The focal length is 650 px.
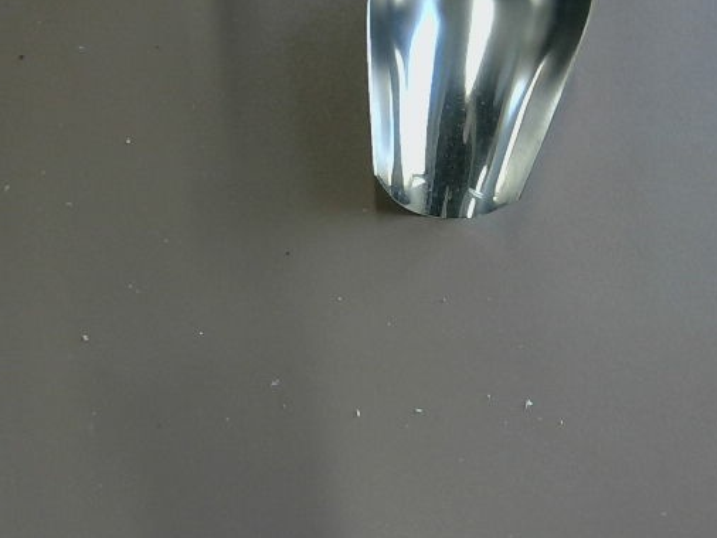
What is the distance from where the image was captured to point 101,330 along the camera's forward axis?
0.321 metres

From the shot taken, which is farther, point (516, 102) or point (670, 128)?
point (670, 128)

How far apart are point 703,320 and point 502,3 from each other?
6.98 inches

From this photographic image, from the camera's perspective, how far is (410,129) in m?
0.300

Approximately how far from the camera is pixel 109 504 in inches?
12.56

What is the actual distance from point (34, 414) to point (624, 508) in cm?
28.7

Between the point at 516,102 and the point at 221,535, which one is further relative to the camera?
the point at 221,535

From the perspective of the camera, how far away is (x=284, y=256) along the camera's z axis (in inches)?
12.61

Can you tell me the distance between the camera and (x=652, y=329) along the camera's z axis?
12.50 inches

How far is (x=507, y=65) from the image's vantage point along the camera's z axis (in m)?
0.295

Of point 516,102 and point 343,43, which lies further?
point 343,43

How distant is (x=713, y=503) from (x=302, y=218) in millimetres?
237

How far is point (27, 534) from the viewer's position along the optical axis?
12.57 inches

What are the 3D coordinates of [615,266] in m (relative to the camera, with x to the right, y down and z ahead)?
(0.123, -0.001, 0.318)

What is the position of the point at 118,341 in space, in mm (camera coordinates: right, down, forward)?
(-118, 36, 320)

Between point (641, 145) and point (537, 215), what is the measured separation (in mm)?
61

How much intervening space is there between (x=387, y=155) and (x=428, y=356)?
98mm

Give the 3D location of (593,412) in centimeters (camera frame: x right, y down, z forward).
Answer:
(11.1, 6.8, 31.7)

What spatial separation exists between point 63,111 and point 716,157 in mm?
322

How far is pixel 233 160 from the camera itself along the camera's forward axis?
1.055 ft

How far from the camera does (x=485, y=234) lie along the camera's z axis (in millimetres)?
319
